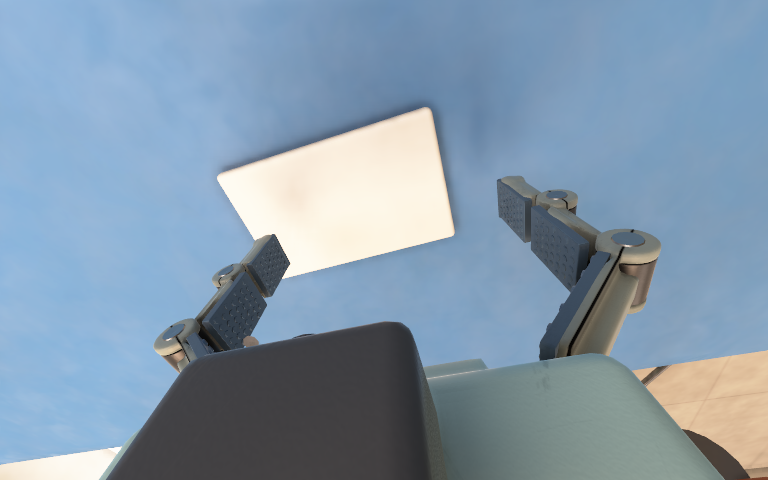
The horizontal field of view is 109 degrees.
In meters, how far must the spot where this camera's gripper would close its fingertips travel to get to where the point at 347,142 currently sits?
0.063

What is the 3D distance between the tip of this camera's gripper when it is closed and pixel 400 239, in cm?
5.4

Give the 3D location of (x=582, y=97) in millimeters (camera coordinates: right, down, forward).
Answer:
(131, -94, 181)

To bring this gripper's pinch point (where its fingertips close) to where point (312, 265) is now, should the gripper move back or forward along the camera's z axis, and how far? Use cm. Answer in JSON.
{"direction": "forward", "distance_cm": 6.5}

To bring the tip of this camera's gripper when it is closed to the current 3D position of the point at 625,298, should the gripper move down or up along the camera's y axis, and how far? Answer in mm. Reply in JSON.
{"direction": "down", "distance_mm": 26}

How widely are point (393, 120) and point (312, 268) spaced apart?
0.449 feet

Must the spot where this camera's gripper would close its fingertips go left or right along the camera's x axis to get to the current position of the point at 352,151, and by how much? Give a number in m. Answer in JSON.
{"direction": "left", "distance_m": 0.022}

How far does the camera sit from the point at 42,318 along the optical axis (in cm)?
28.2

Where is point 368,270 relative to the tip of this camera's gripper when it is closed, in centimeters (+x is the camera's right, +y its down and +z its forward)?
(-1.5, 3.7, 8.0)

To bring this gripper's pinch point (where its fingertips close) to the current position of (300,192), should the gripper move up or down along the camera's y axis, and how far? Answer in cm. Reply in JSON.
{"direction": "up", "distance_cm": 2.6}

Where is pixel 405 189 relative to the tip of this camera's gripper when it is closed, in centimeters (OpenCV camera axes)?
(1.5, -2.8, 3.0)

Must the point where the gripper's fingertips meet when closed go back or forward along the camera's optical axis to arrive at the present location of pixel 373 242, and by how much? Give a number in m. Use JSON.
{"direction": "forward", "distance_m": 0.053}

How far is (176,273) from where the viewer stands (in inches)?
9.98

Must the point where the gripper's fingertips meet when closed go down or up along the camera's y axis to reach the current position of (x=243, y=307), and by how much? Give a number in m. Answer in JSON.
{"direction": "down", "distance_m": 0.042}

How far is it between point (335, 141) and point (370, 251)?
9.1 cm

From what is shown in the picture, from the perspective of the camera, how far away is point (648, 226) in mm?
229

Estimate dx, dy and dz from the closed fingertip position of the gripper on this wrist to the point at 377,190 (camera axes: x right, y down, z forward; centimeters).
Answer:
(-0.5, -2.7, 3.0)

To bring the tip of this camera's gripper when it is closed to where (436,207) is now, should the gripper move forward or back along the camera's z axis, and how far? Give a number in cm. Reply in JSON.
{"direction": "forward", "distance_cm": 3.7}

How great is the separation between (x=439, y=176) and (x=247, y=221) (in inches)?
5.95

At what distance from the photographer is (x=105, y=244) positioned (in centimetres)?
23.7
